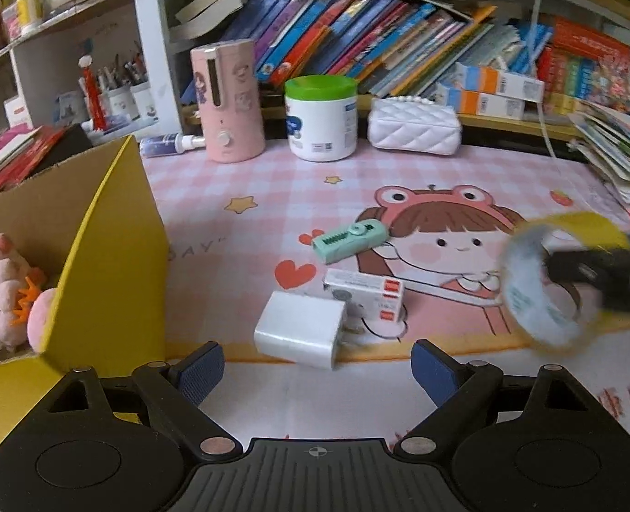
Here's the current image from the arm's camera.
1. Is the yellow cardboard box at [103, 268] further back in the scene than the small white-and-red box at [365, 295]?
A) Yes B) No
B
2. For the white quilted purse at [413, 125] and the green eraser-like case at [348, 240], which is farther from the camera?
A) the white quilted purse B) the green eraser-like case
A
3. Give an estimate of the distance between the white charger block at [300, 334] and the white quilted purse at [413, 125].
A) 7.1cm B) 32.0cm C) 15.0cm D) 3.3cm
B
